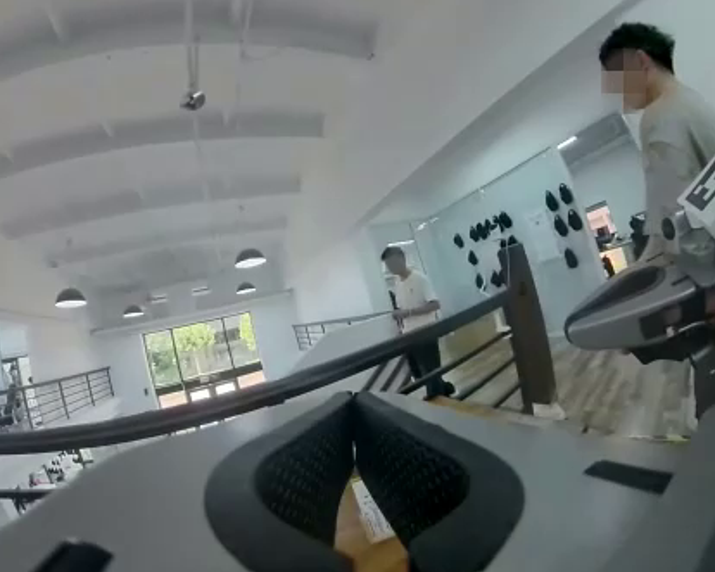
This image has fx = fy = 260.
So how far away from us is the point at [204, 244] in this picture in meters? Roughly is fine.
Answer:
5.2 metres.
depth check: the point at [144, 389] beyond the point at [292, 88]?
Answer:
Yep.
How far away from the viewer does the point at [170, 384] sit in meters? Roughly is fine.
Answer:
5.4 metres.
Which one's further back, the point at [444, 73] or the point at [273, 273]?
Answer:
The point at [273, 273].
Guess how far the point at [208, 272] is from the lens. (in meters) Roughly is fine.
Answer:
5.6 metres.
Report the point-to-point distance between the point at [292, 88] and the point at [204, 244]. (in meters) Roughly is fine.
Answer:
4.1 metres.
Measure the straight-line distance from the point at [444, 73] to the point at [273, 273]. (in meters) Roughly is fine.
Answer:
5.6 metres.
